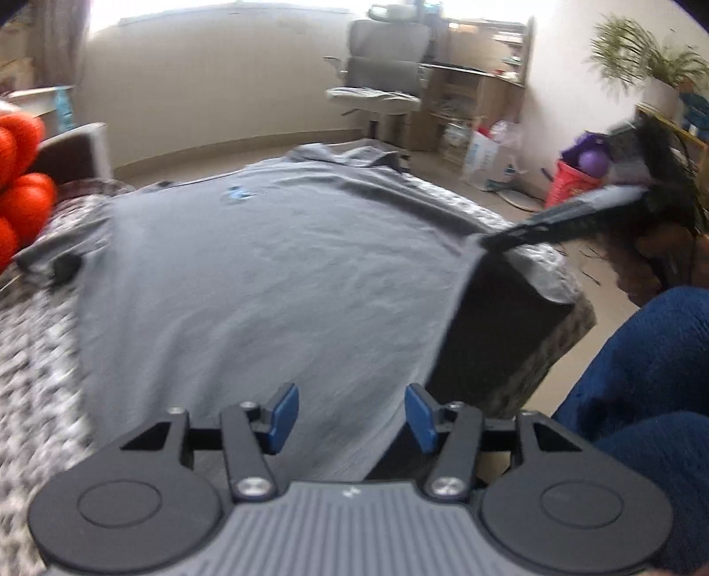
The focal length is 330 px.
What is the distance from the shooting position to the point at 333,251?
32.4cm

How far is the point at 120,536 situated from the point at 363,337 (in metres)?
0.213

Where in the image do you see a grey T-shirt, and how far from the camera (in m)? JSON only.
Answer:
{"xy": [275, 265], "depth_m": 0.301}

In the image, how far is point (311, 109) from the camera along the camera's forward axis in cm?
201.0

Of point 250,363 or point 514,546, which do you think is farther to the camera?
point 250,363

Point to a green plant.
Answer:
(643, 53)

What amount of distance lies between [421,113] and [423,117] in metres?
0.038

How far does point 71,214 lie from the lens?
16.05 inches

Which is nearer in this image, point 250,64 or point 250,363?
point 250,363

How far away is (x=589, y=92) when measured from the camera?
113.7 cm

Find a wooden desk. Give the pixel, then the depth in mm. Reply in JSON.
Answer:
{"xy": [484, 92], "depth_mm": 1535}

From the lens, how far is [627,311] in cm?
104.6

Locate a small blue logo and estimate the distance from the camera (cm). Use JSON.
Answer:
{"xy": [239, 193], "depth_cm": 43.1}

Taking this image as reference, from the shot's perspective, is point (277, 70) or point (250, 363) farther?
point (277, 70)

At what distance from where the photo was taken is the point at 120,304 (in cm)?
24.4

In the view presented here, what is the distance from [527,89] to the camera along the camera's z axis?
1470mm

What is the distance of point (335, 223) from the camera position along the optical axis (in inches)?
14.57

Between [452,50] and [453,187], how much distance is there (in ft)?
4.390

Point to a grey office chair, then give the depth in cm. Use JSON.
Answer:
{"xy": [380, 79], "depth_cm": 160.1}

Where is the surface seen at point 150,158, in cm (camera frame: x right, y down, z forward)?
(-124.0, -96.9, 164.4)

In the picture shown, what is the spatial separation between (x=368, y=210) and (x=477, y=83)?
1959 millimetres

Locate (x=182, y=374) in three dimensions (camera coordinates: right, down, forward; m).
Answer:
(-0.113, 0.041, 0.202)
